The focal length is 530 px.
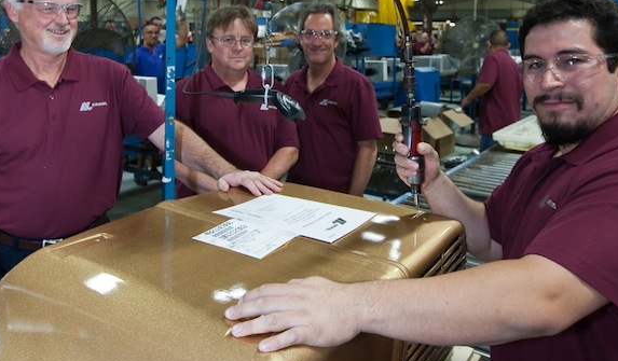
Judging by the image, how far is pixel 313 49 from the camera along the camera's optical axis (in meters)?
2.52

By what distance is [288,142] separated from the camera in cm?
218

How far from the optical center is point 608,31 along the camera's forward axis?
995 millimetres

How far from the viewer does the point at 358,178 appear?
2559mm

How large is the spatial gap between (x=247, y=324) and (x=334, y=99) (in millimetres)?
1929

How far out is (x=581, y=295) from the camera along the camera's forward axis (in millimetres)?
723

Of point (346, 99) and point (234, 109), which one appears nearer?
point (234, 109)

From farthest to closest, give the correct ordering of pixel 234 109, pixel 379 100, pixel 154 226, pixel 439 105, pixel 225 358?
pixel 379 100, pixel 439 105, pixel 234 109, pixel 154 226, pixel 225 358

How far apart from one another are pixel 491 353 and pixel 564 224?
0.43m

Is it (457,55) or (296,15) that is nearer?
(296,15)

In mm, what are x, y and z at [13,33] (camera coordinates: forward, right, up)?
(2687, -1530, 759)

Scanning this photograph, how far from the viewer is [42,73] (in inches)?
60.1

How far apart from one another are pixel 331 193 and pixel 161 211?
1.37 ft

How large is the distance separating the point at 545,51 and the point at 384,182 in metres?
2.51

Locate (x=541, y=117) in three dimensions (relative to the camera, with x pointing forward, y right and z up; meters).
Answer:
(1.09, 0.48, 0.13)

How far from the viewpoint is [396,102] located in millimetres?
7161

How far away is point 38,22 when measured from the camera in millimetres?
1496

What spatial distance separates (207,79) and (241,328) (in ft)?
5.59

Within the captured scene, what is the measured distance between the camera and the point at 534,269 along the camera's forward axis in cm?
72

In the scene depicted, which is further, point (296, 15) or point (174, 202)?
point (296, 15)

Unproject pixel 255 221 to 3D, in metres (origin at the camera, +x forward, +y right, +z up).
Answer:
(1.06, -0.11, -0.08)

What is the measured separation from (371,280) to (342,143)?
1.77 meters

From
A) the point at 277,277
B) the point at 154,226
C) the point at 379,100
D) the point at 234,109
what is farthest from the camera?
the point at 379,100
